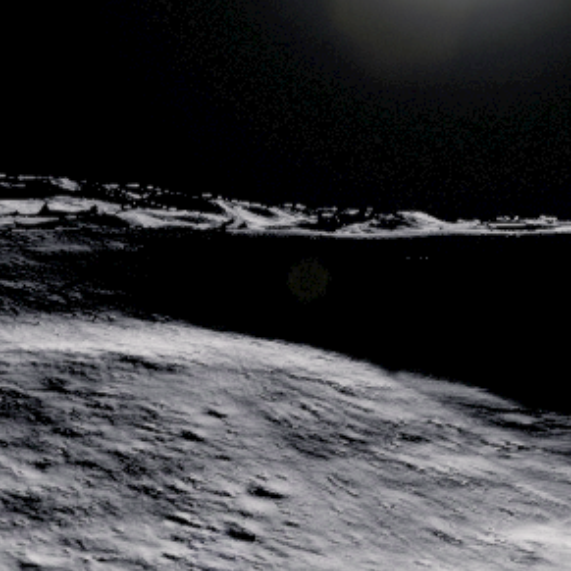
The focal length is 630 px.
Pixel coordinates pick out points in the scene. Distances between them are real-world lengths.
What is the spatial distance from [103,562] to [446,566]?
33.0ft

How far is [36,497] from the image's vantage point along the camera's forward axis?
1982 centimetres

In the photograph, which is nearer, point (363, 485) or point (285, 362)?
point (363, 485)

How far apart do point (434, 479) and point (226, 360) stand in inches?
710

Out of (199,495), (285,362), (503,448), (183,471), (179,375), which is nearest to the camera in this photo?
(199,495)

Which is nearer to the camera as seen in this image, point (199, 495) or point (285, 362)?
point (199, 495)

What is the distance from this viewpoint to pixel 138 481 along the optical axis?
70.9 feet

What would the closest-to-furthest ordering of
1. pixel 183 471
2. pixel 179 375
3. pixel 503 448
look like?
pixel 183 471
pixel 503 448
pixel 179 375

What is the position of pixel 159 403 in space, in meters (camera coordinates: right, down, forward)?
(-6.09, 5.88, 29.61)

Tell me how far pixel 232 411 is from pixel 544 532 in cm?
1471

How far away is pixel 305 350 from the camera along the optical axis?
147 feet

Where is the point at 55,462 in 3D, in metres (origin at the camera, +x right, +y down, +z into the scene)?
(-8.67, 6.76, 22.58)

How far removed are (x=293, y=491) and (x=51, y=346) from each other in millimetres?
24194

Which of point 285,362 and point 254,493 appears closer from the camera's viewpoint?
point 254,493

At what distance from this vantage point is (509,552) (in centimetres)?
1885

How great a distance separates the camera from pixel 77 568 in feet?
52.1

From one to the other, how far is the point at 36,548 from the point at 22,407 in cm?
1226

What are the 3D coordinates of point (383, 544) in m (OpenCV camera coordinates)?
(3.11, 8.30, 18.84)

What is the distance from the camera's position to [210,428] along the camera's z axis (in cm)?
2705

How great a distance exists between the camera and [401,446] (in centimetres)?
2750

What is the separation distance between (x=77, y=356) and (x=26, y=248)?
35.2m

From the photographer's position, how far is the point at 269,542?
59.9ft

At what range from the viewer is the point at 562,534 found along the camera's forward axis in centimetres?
2019
